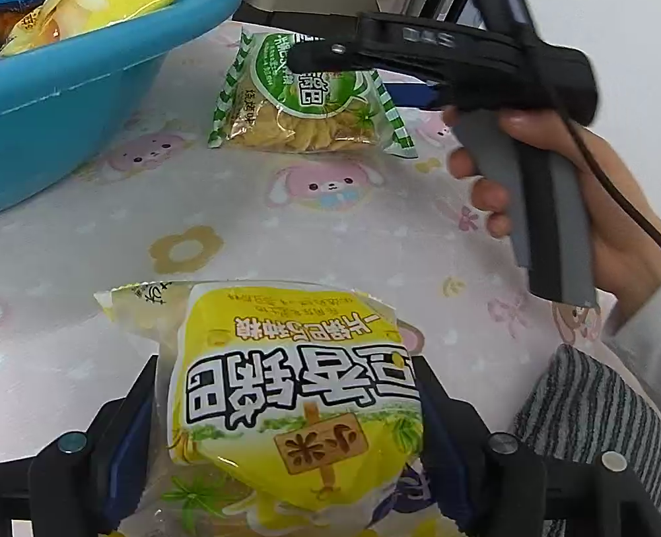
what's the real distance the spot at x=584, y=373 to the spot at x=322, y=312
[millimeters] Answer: 166 millimeters
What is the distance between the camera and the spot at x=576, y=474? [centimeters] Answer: 6.9 centimeters
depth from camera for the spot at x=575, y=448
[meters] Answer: 0.148 meters
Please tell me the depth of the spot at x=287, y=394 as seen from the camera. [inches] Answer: 3.1 inches
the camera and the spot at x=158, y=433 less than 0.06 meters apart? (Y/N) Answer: N
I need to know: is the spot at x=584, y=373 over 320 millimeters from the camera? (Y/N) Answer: N
